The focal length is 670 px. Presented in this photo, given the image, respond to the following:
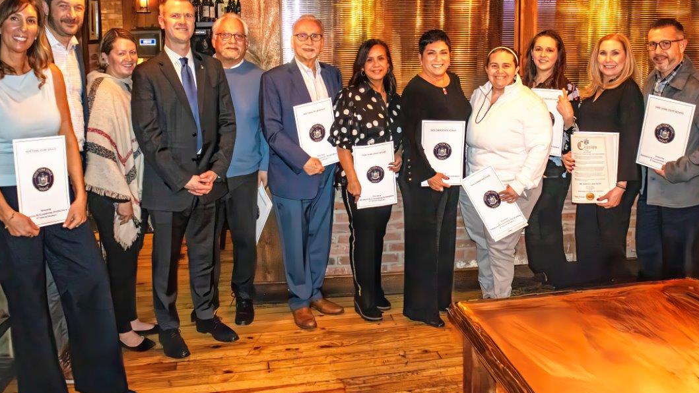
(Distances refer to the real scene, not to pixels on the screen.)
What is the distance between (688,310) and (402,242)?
2613mm

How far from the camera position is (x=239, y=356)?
12.4ft

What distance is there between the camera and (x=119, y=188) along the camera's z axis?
3409 mm

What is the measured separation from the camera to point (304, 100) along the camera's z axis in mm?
3949

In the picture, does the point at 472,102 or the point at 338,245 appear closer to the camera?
the point at 472,102

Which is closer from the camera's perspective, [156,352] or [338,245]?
[156,352]

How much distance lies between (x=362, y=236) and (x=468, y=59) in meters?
1.46

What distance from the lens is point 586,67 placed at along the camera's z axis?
15.3 ft

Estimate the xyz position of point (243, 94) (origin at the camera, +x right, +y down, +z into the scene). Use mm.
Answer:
(-628, -604, 3998)

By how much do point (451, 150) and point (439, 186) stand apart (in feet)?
0.73

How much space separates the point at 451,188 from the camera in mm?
3958

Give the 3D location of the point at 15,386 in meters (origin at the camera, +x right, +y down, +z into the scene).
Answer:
(-1.49, 0.85, 3.07)

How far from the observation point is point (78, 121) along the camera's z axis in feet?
10.7

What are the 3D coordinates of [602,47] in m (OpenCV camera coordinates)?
(1.44, -0.84, 3.75)

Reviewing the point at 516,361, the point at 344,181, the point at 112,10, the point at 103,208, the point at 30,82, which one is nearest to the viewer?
the point at 516,361

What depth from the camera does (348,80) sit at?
14.8 feet

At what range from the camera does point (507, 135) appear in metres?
3.67

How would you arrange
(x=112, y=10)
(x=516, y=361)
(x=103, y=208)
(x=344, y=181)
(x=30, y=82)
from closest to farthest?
1. (x=516, y=361)
2. (x=30, y=82)
3. (x=103, y=208)
4. (x=344, y=181)
5. (x=112, y=10)

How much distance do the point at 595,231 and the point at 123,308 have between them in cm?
279

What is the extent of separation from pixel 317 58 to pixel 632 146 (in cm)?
193

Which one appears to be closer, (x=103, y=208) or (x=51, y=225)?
(x=51, y=225)

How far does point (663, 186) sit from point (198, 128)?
8.45 feet

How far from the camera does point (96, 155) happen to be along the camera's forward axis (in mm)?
3369
